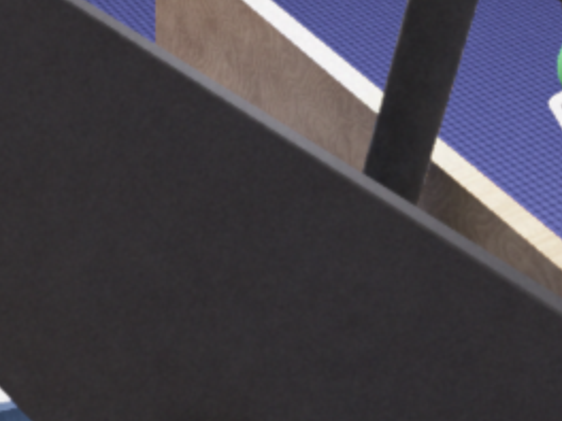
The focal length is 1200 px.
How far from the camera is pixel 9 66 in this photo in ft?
2.047

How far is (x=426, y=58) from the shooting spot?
781 millimetres

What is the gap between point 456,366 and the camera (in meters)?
0.454

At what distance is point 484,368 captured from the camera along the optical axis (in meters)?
0.443
